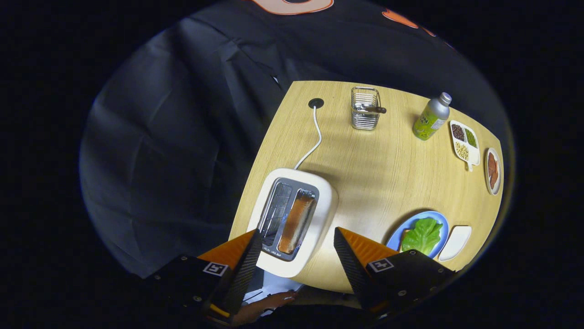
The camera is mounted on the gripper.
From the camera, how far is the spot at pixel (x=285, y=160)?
Roughly 44.9 centimetres
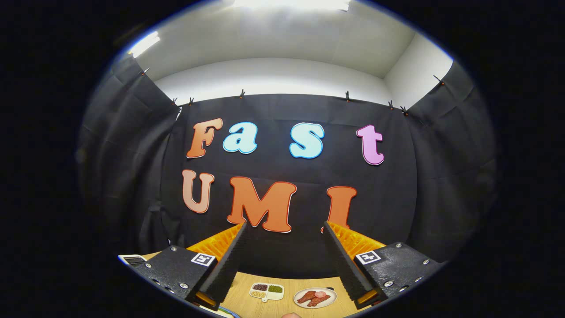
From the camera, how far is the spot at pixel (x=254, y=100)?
Roughly 88.4 centimetres
